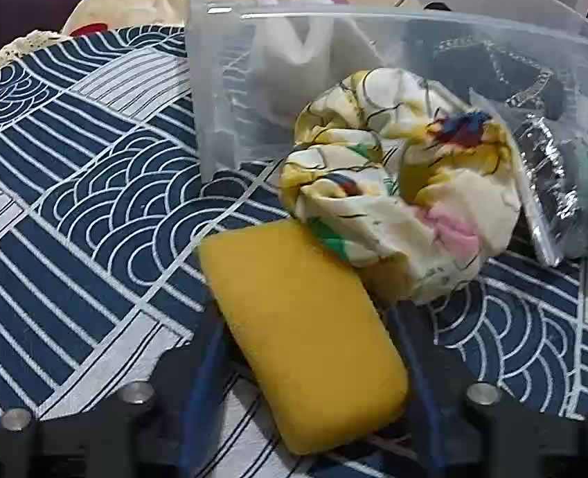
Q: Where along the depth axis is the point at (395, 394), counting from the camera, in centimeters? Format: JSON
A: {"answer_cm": 9.5}
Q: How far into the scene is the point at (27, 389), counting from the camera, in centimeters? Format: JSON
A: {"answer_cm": 11.2}
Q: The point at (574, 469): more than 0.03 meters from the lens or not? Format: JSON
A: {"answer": true}
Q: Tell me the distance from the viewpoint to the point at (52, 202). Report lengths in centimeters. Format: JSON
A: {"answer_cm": 16.4}
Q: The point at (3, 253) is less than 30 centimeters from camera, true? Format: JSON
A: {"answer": true}
